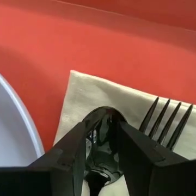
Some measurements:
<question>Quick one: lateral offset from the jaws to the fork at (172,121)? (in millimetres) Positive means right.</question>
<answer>48</answer>
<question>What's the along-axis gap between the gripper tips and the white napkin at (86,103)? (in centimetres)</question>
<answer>2.0</answer>
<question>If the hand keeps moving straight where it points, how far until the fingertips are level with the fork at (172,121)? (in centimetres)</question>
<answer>0.6</answer>
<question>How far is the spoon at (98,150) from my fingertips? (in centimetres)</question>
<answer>1.4</answer>
